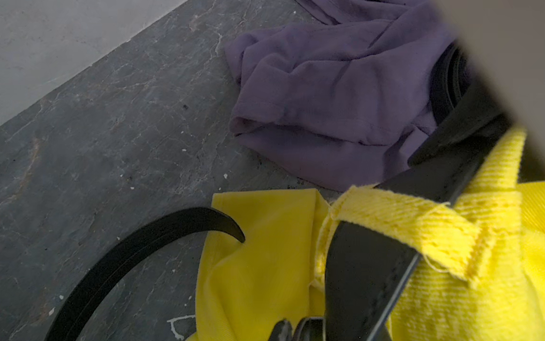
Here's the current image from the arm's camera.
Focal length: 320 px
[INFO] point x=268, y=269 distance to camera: 0.33 m
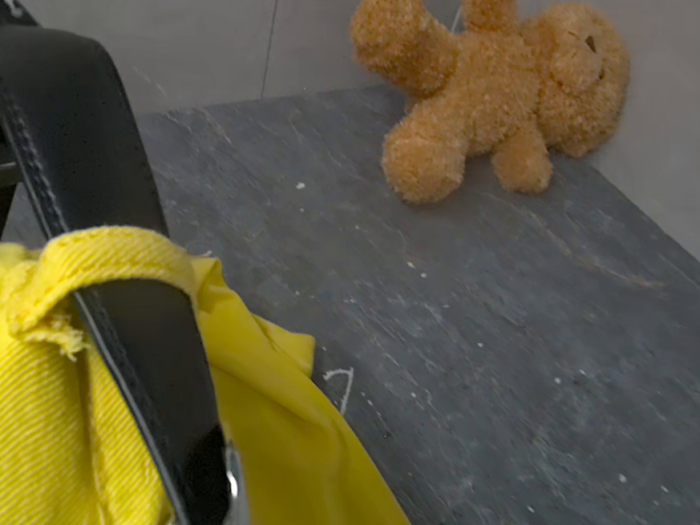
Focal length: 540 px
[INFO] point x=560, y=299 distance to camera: 0.53 m
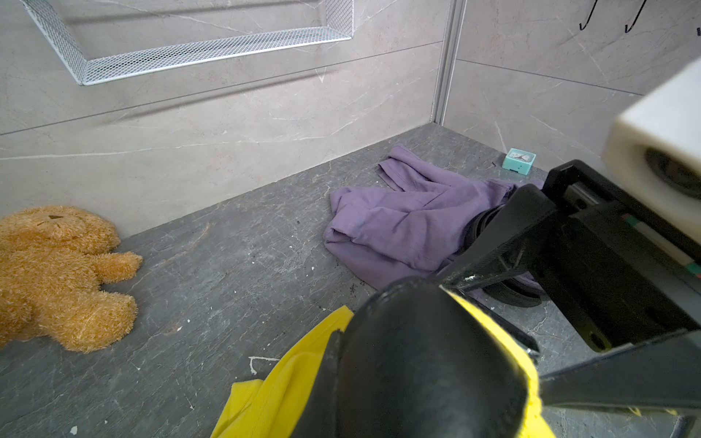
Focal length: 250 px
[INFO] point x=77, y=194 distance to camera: 0.46 m
